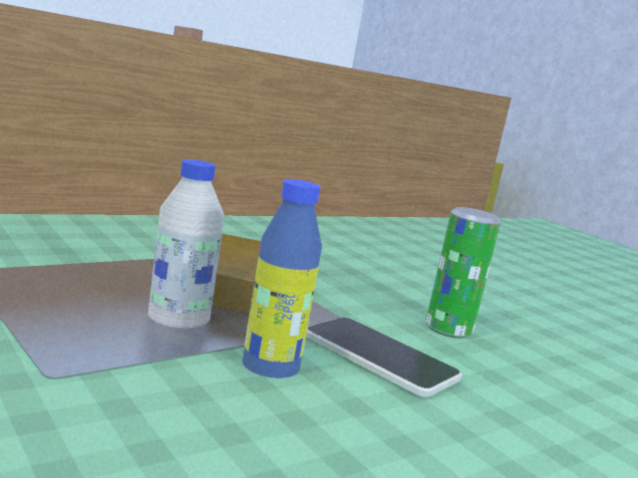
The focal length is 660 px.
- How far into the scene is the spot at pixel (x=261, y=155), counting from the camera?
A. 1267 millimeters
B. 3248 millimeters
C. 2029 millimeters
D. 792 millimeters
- A.
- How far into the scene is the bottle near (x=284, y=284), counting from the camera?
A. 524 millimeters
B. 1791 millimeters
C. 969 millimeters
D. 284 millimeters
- A.
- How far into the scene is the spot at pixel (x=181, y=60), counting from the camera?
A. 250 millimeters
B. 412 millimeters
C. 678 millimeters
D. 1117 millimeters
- D.
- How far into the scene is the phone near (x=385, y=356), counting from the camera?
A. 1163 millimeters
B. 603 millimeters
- B.
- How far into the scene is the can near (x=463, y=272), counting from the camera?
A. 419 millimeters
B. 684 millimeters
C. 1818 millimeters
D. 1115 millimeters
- B.
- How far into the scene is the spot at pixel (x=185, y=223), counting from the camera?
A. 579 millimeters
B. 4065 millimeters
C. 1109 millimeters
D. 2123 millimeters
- A.
